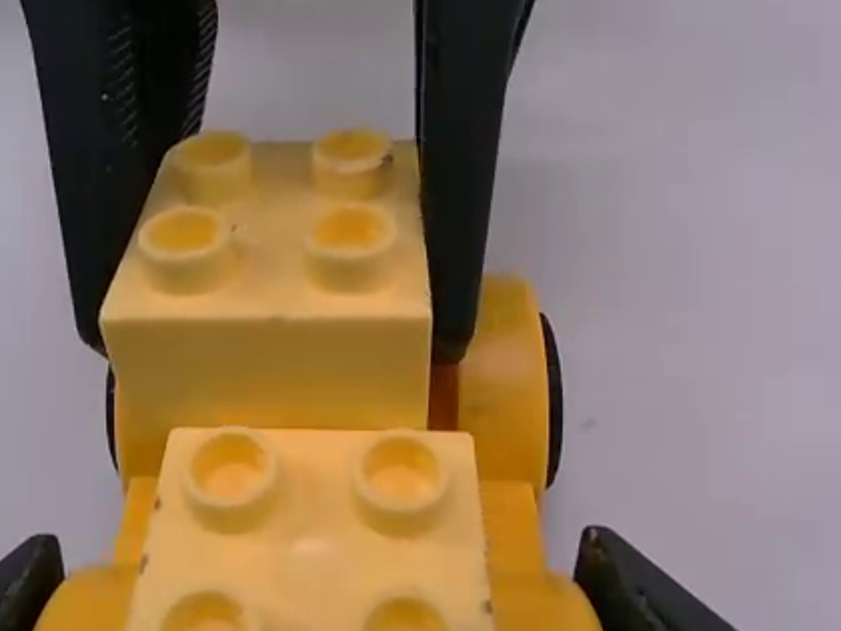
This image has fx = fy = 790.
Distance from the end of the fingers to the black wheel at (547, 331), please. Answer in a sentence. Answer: It measures 45 mm.
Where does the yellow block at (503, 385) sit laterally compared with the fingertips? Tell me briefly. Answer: From here, 22 mm to the right.
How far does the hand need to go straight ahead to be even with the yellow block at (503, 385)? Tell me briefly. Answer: 13 mm more.
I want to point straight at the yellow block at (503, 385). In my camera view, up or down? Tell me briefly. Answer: Up, in the image.
